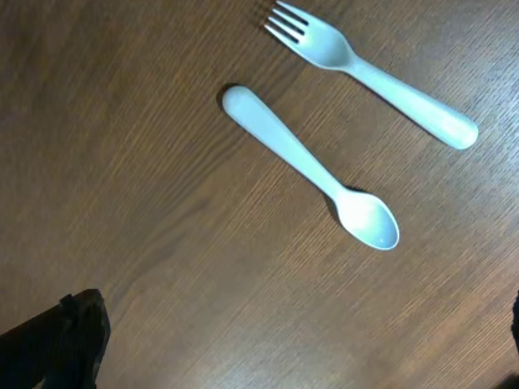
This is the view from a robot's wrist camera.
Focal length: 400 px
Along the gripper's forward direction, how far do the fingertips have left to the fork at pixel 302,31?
7.5 inches
